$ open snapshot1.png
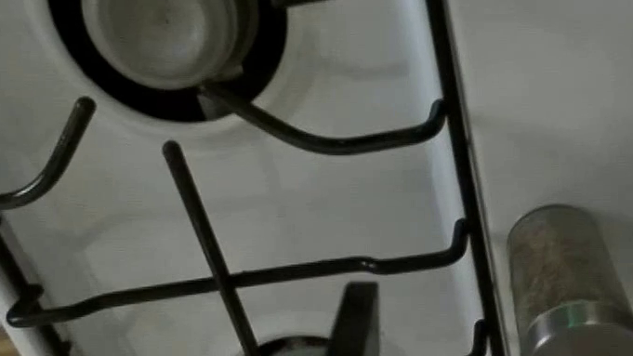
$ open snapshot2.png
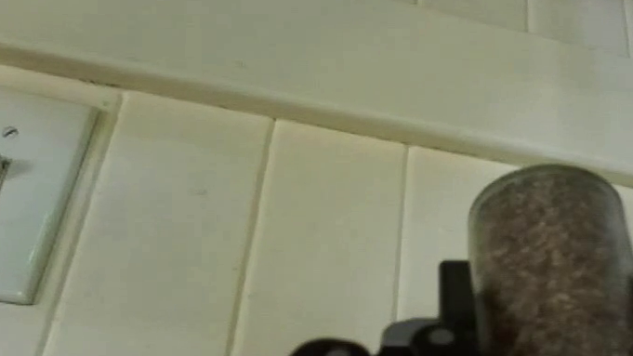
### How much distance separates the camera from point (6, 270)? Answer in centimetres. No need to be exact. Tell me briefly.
35 centimeters.

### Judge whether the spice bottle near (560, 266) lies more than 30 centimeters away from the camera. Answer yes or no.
No.

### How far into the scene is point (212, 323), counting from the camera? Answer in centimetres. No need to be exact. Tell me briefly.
Roughly 35 centimeters from the viewpoint.

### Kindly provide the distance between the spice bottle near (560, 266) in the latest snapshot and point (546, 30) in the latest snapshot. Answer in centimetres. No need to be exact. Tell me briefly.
Roughly 39 centimeters in a straight line.

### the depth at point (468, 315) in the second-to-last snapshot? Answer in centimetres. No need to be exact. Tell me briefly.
Point (468, 315) in the second-to-last snapshot sits about 34 centimeters away.

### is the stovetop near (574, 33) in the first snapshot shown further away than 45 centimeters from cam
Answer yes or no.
No.

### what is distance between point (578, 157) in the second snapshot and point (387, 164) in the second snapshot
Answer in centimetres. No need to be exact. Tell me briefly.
Around 12 centimeters, point to point.

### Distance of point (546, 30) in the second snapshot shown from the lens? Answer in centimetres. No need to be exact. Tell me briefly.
Maybe 50 centimeters.

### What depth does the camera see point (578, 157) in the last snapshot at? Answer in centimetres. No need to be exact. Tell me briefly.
Close to 42 centimeters.

